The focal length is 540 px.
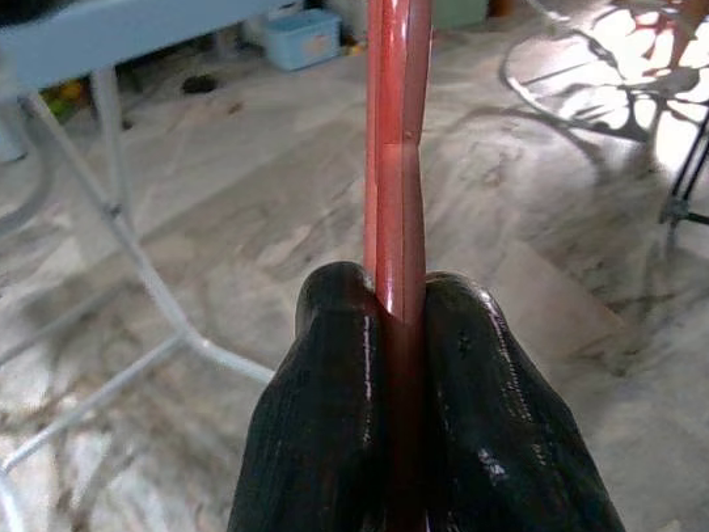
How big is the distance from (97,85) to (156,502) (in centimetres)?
61.7

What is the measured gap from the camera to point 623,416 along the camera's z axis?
88.3 cm

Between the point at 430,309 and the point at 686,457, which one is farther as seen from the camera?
the point at 686,457

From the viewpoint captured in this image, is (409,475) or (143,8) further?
(143,8)

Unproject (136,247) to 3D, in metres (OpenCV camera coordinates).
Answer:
(-0.355, -0.031, 0.870)

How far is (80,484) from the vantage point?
0.859 metres

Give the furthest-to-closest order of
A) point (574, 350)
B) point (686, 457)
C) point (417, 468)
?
1. point (574, 350)
2. point (686, 457)
3. point (417, 468)

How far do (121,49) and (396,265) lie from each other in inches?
16.20

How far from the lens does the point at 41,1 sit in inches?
15.09

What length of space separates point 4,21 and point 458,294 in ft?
1.326

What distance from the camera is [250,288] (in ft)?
3.863

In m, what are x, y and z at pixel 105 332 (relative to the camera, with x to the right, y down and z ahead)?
(-0.512, 0.136, 1.098)

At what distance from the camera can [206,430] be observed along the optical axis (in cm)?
91.5

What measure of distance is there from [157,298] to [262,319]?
0.852 ft

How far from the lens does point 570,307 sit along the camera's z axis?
1.073 m

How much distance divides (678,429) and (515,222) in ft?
1.940

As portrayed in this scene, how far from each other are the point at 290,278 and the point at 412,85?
1118 mm

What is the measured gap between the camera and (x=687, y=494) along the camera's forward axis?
791mm

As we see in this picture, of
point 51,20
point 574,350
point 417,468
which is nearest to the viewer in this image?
point 417,468

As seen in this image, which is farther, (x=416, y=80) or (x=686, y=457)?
(x=686, y=457)

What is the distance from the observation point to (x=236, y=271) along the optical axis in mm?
1223

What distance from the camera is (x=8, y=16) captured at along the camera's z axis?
35.3 centimetres

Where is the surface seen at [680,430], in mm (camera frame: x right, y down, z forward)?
(532, 268, 860)
